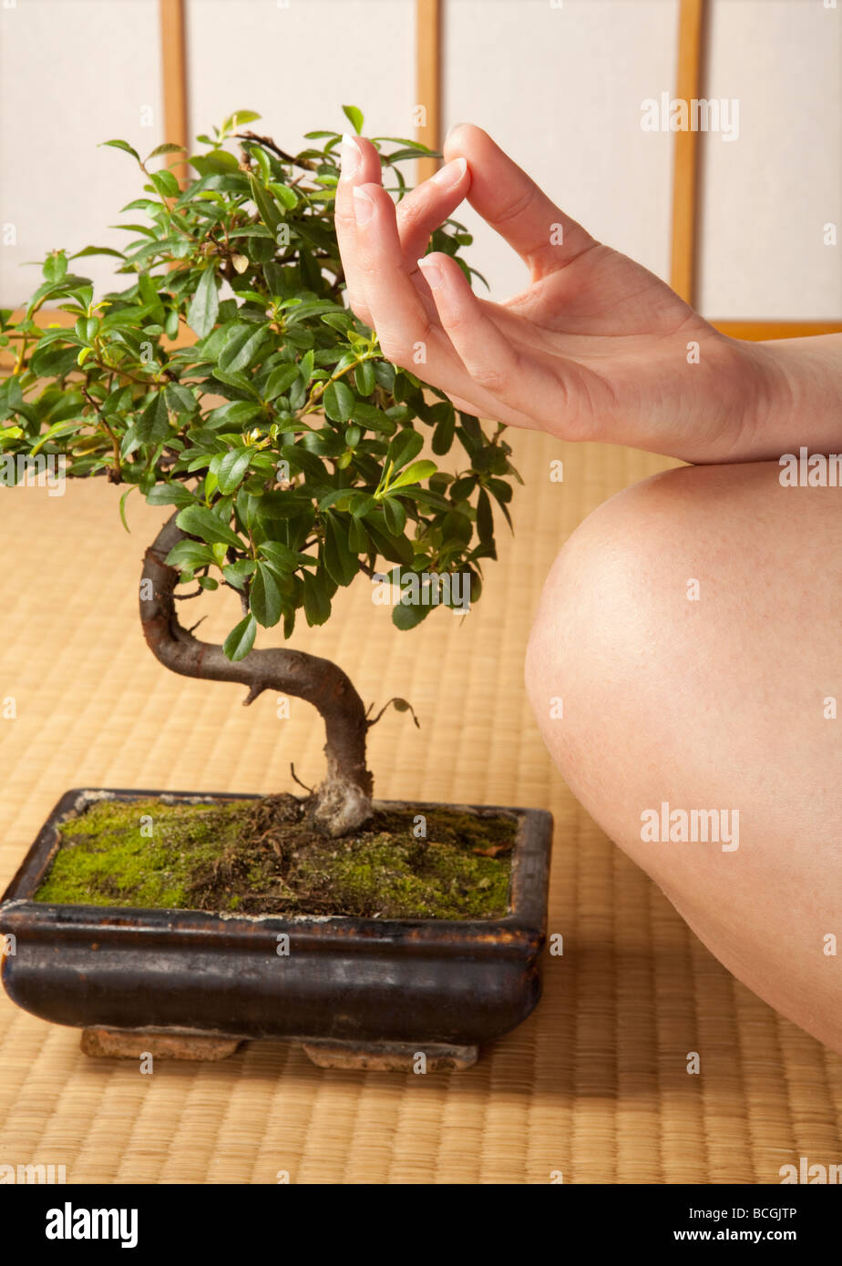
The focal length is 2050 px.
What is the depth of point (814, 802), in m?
0.53
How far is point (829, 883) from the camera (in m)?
0.53
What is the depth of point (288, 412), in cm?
58.6
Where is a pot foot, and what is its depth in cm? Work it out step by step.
Location: (392, 1056)
Edge pixels: (304, 1052), (477, 1057)
Apparent size = √((477 - 304)² + (1057 - 1052)²) = 173 px
Physical size ≈ 5.5 cm
Depth = focal length · physical size / apparent size = 2050 · 5.5 / 173 = 65.2 cm
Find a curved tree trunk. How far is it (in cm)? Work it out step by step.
Location: (267, 675)
Edge pixels: (143, 568), (371, 789)
Apparent size = √((371 - 143)² + (789 - 568)²) = 318 px
Physical size ≈ 10.2 cm
Depth = focal length · physical size / apparent size = 2050 · 10.2 / 318 = 65.8 cm
